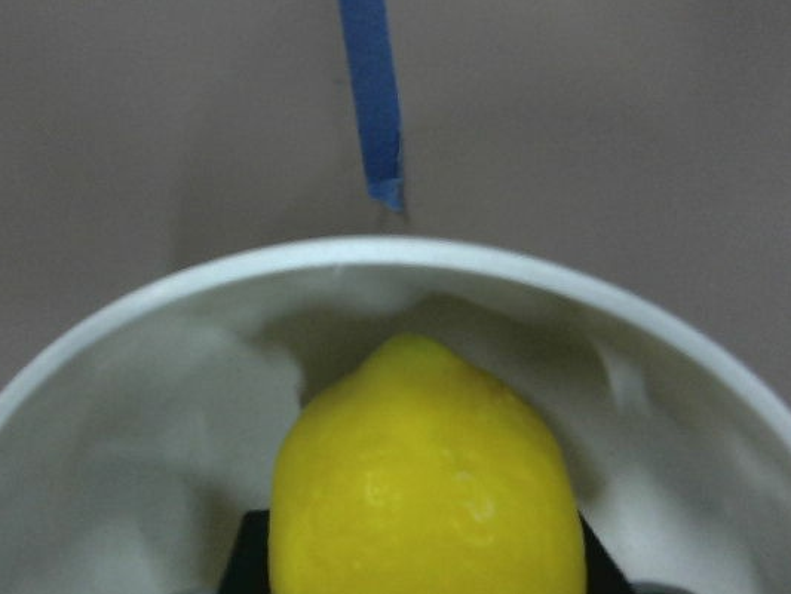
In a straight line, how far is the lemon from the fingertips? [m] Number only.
0.052
